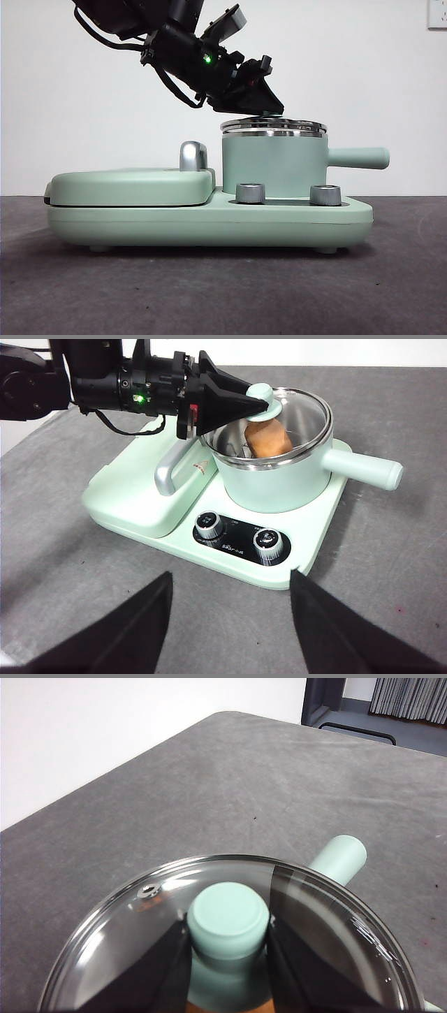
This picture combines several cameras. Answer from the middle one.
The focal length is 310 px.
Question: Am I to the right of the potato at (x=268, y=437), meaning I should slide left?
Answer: nope

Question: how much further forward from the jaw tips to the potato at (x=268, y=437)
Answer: 284 mm

